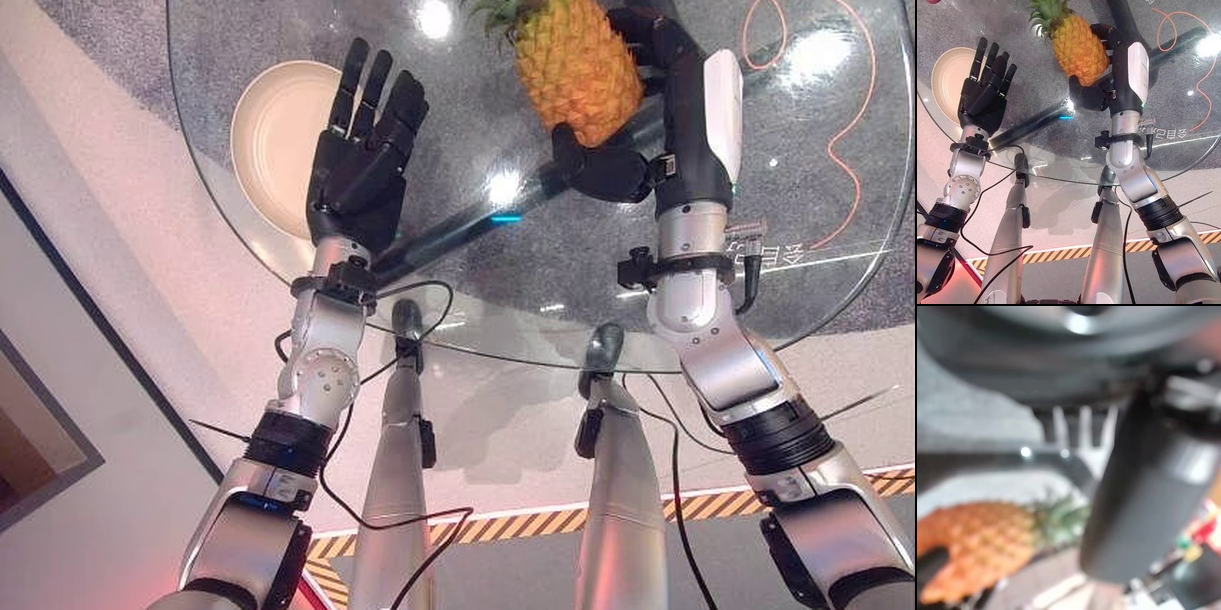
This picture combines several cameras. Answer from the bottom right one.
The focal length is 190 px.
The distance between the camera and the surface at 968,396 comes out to 20.7 cm.
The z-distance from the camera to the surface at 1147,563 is 7.8 cm.
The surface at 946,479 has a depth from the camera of 24.1 cm.
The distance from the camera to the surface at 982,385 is 7.1 cm.
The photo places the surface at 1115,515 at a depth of 6.6 cm.
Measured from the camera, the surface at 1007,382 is 6.9 cm away.
